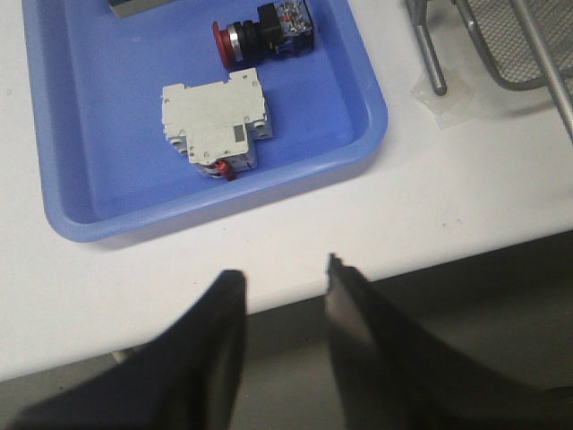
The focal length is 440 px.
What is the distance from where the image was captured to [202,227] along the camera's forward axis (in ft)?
1.094

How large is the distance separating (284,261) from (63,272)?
171mm

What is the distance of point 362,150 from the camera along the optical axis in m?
0.303

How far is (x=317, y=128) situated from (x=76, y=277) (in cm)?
21.6

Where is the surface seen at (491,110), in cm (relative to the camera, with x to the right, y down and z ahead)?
(15.2, -6.4, 33.1)

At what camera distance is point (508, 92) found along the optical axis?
333 millimetres

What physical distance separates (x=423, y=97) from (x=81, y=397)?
0.326 metres

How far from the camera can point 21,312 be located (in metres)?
0.336

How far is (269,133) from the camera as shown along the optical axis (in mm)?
333

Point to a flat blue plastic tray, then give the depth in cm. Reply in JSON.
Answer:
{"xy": [106, 125], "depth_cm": 36.4}

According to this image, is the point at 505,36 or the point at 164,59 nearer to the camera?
the point at 505,36

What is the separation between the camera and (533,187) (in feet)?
1.026

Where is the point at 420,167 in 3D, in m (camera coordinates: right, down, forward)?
(0.098, -0.021, 0.326)

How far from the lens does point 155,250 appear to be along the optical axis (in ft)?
1.098

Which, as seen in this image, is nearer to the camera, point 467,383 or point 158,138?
point 467,383

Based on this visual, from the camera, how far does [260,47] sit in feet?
1.114

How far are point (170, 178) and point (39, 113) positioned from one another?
11.2cm

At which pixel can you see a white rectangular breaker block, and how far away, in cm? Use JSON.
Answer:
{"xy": [215, 125], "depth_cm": 31.3}
